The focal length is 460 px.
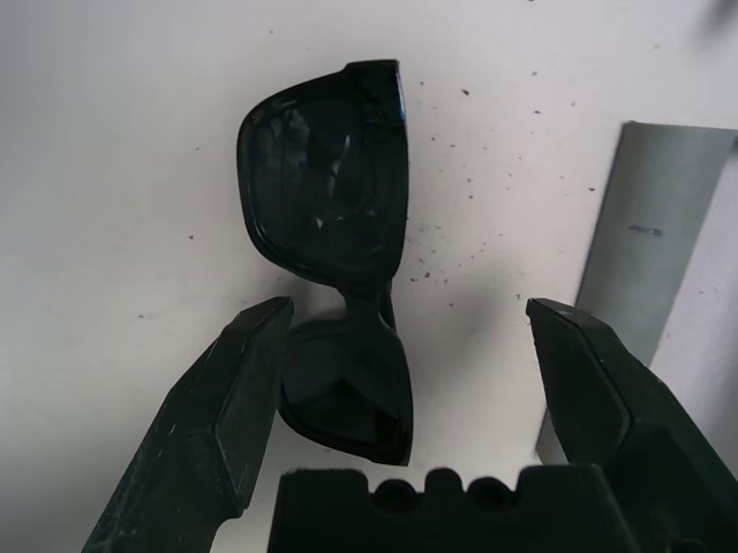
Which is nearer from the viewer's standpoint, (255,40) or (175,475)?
(175,475)

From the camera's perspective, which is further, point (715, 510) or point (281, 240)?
point (281, 240)

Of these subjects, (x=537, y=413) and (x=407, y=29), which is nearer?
(x=407, y=29)

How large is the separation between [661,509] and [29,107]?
6.53 inches

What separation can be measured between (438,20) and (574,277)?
107 millimetres

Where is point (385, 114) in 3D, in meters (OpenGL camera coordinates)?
(0.006, 0.040, -0.114)

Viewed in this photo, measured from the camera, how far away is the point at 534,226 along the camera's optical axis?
0.540 ft

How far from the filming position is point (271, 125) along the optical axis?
12.2 cm

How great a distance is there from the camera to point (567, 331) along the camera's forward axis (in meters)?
0.103

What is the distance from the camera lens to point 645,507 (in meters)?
0.077

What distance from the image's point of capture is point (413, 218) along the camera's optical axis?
154 mm

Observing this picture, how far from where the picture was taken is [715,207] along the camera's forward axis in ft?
0.573

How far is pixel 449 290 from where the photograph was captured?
169 millimetres

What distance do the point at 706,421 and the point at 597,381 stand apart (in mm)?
183

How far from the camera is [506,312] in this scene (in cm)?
17.8

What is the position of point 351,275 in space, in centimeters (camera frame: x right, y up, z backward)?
(-0.3, -0.1, -13.6)

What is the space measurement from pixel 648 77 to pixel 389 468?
18.1cm

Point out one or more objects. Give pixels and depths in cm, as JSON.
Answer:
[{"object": "black sunglasses", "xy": [334, 220], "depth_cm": 12.8}]
